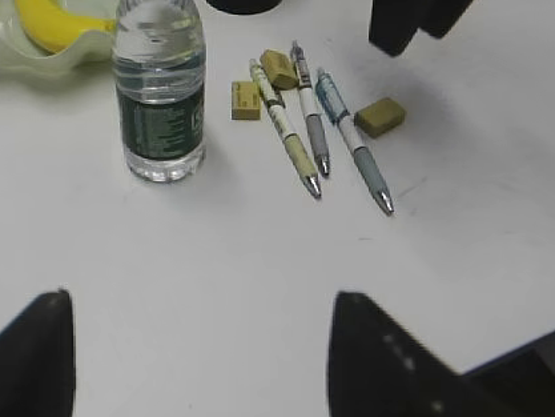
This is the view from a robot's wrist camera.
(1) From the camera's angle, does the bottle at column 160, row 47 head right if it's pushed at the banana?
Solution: no
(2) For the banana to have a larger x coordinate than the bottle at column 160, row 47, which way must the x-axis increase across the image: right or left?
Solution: left
